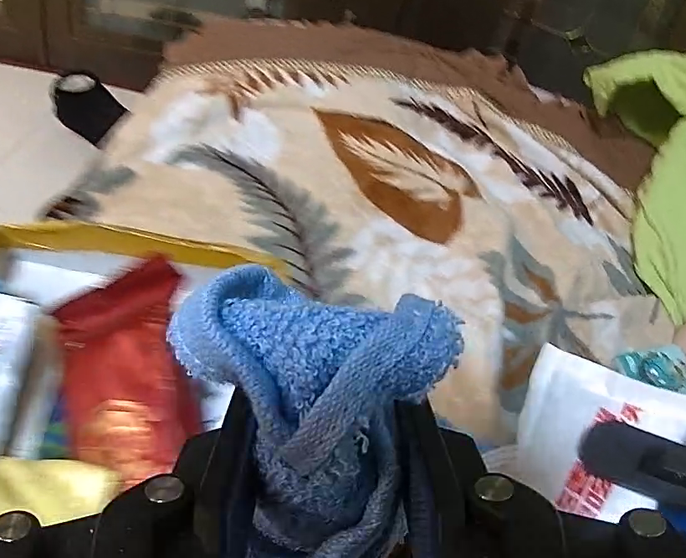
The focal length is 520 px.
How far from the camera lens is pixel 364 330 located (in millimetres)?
101

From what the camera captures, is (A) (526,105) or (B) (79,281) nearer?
(B) (79,281)

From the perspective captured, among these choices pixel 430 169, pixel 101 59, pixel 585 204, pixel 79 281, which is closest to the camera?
pixel 79 281

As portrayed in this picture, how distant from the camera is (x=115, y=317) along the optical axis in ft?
0.724

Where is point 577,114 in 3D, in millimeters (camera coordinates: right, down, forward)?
(289, -199, 564)

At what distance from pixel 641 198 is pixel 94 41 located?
119.9 centimetres

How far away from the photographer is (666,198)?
0.431m

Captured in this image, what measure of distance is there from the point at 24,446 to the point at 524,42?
3.399 ft

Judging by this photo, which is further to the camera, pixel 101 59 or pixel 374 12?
pixel 101 59

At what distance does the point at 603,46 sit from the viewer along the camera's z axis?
876 mm

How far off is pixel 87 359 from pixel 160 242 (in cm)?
7.8

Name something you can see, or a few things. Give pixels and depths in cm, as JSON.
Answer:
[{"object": "leaf-patterned blanket", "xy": [396, 204], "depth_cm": 38.1}, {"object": "white packet", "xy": [557, 405], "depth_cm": 16.0}, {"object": "red pouch", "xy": [120, 379], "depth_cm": 20.3}, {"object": "teal sachet", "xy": [659, 367], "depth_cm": 33.3}, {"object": "bunched blue terry towel", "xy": [316, 379], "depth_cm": 9.3}, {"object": "yellow-rimmed box", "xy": [78, 245], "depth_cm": 26.6}]

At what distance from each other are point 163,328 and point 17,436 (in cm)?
9.3

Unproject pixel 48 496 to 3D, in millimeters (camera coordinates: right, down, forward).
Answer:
(-118, 90, 171)

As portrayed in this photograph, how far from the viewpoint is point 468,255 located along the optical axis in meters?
0.366

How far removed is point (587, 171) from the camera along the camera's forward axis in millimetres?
480

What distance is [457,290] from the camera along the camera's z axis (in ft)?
1.135

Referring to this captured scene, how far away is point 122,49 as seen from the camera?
107.2 cm
